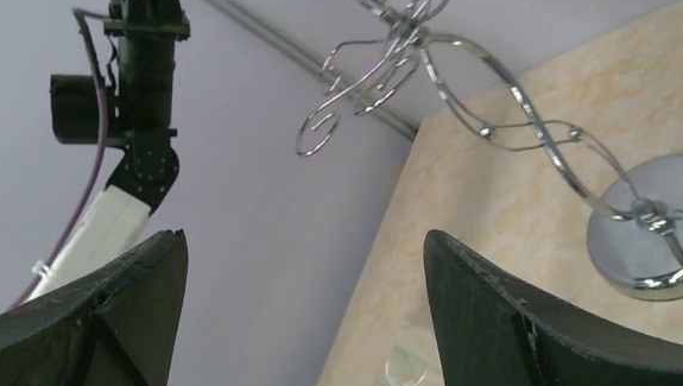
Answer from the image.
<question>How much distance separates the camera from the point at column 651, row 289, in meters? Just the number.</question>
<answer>0.465</answer>
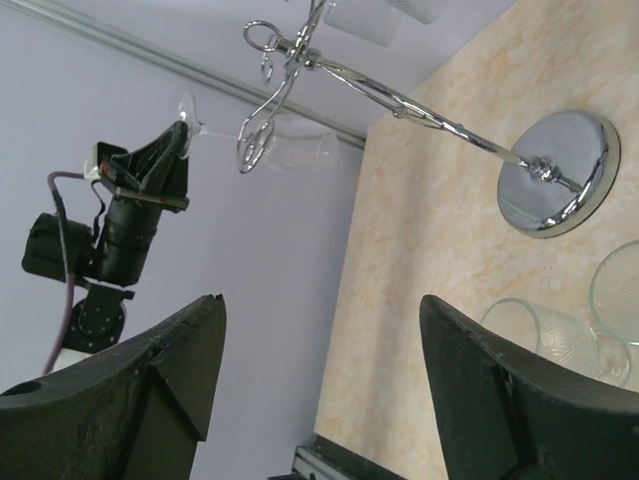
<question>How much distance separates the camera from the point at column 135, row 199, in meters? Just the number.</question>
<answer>0.472</answer>
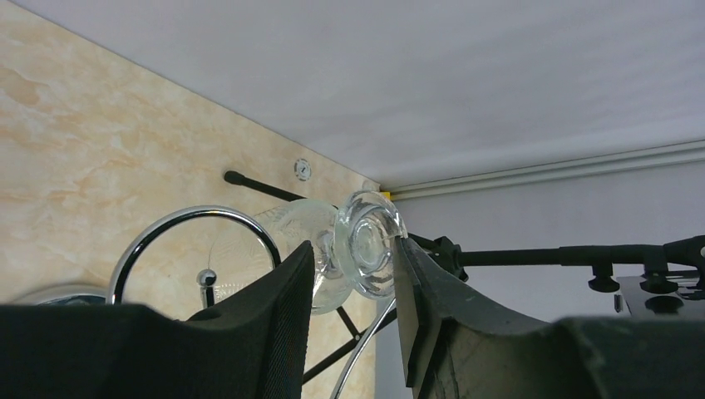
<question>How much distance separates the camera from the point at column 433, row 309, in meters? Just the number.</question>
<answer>0.078</answer>
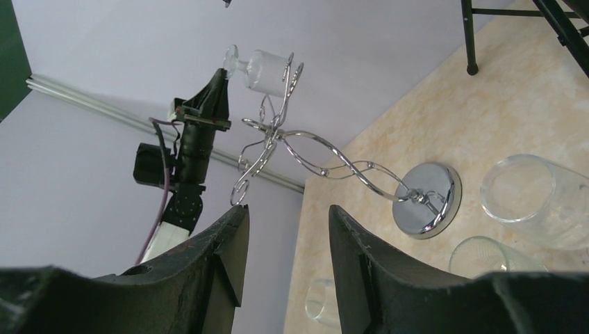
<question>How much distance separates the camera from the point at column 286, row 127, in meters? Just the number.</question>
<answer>0.937</answer>
